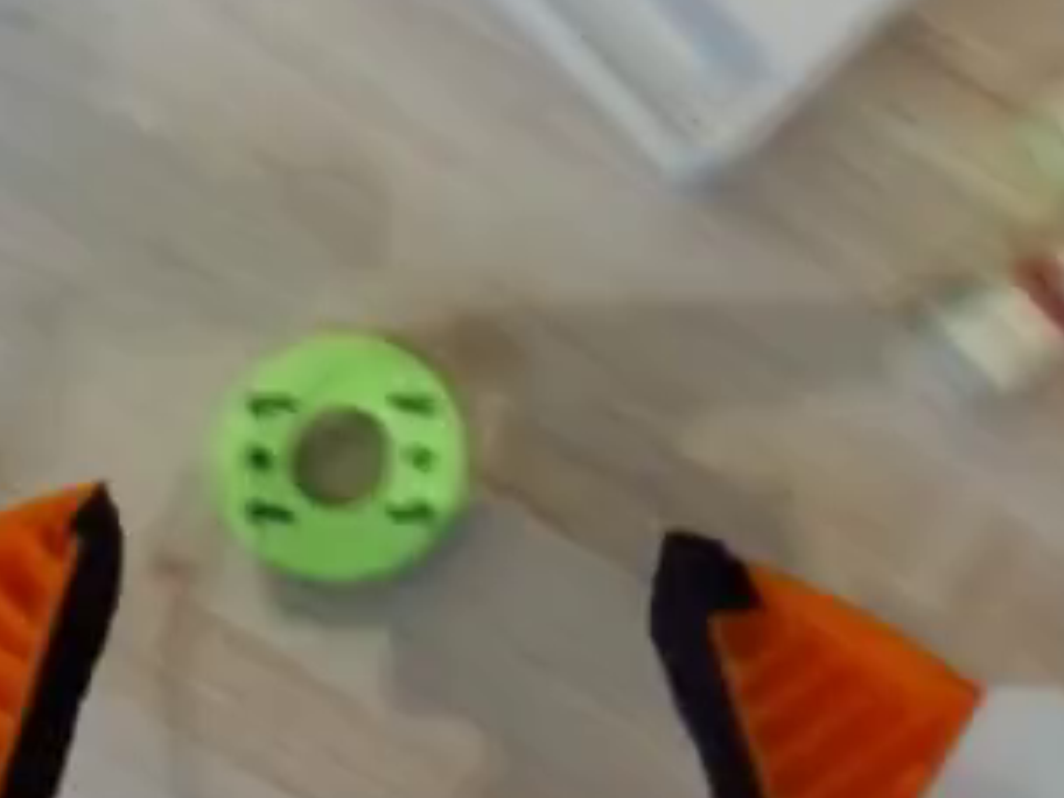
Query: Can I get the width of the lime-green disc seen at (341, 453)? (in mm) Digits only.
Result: 87
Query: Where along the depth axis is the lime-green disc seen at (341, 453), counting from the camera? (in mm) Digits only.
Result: 463
